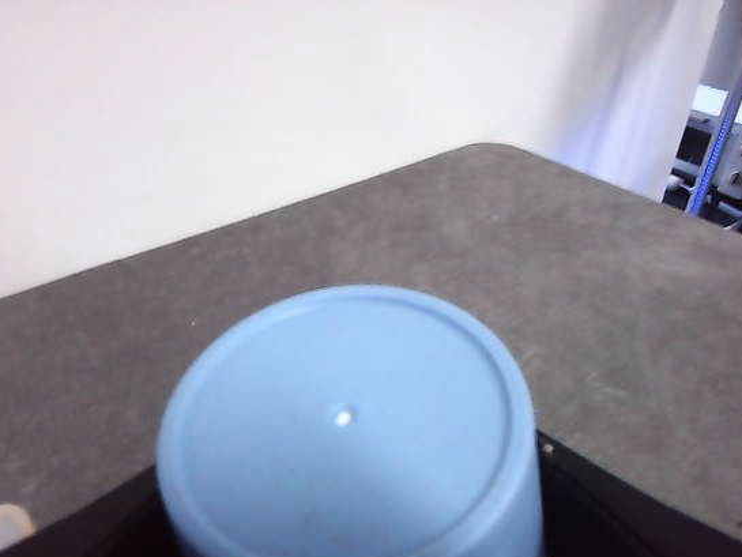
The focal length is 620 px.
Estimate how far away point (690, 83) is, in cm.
121.9
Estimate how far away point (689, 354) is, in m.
0.514
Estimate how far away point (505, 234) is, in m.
0.665
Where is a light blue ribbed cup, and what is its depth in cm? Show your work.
Pixel: (349, 463)
Edge pixels: (158, 469), (537, 469)
Size in the image = 537 - 158 = 379 px
True size ~ 5.5 cm
Depth = focal length * true size / size in the image = 620 * 5.5 / 379 = 9.0 cm
